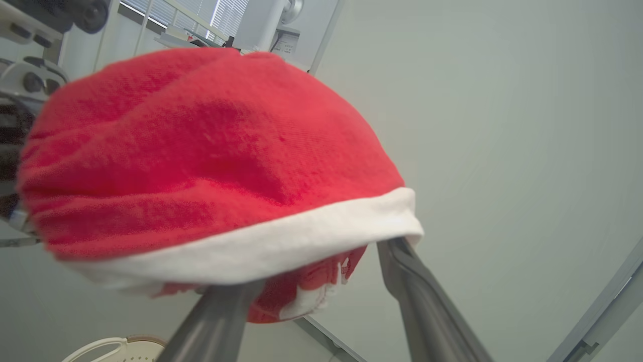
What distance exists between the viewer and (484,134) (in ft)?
1.971

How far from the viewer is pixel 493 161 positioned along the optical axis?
0.601m

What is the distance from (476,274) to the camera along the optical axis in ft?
2.072

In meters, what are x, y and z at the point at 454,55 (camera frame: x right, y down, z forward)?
(0.332, -0.310, 0.600)

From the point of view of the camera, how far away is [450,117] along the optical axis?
2.051 feet

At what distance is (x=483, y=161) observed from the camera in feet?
1.998

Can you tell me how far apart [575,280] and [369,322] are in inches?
20.91

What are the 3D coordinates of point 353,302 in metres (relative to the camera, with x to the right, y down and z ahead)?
(0.105, 0.387, 0.772)

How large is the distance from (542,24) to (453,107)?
0.246m

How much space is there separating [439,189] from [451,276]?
0.775 feet

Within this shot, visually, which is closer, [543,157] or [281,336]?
[543,157]

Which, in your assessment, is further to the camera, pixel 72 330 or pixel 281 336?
pixel 281 336

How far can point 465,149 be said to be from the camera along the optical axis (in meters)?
0.622

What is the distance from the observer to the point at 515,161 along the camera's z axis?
58.2 cm

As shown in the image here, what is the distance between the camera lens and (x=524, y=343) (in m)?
0.591

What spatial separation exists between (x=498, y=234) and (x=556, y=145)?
24.3 cm

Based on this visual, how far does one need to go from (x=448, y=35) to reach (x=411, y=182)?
1.249ft

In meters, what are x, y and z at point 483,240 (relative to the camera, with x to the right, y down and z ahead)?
(0.418, 0.154, 0.623)

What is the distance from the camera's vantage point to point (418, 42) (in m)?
0.632

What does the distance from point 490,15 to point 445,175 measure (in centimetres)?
38.9
